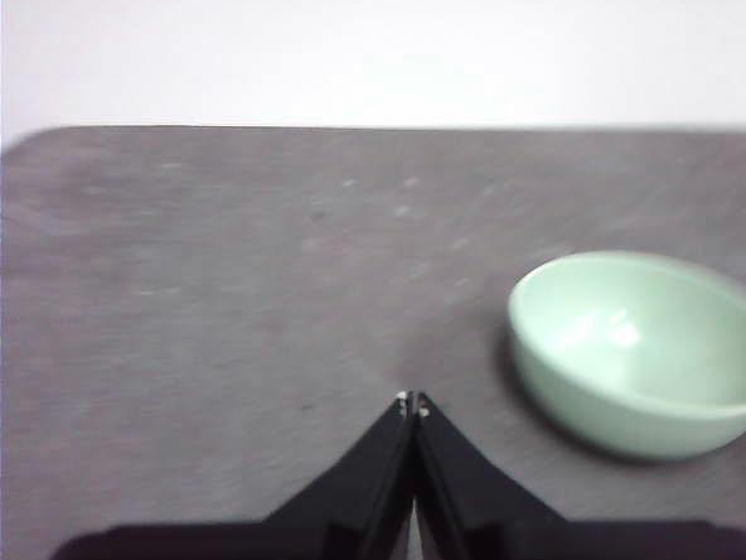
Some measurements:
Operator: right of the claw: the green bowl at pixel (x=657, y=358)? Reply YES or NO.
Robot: YES
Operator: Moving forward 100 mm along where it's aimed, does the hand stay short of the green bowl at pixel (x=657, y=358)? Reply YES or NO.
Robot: YES
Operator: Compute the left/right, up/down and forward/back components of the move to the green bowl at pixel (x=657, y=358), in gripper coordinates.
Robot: right 146 mm, down 83 mm, forward 194 mm
